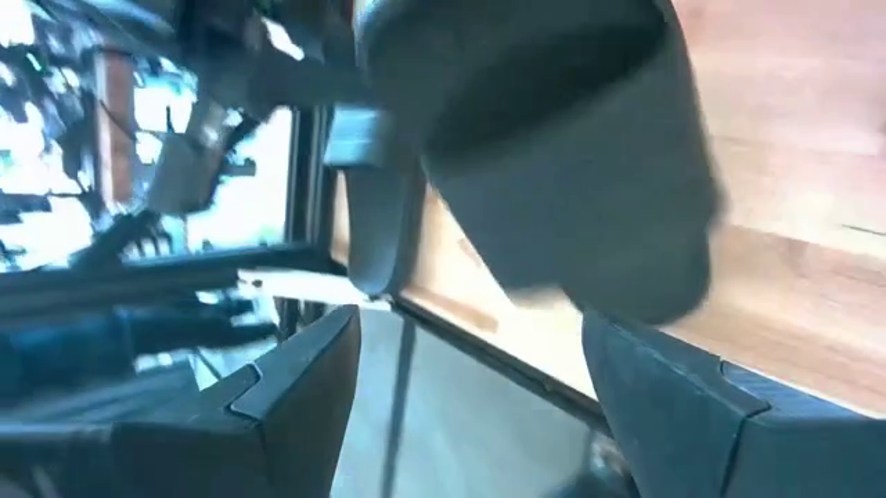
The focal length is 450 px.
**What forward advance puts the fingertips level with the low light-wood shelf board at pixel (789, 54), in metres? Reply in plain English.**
The approach depth from the fingertips to the low light-wood shelf board at pixel (789, 54) is about 0.146 metres.

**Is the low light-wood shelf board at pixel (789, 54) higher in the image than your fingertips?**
Yes.

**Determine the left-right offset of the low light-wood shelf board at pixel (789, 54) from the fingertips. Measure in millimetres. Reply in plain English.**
Measured sideways from the fingers, the position of the low light-wood shelf board at pixel (789, 54) is 163 millimetres to the right.

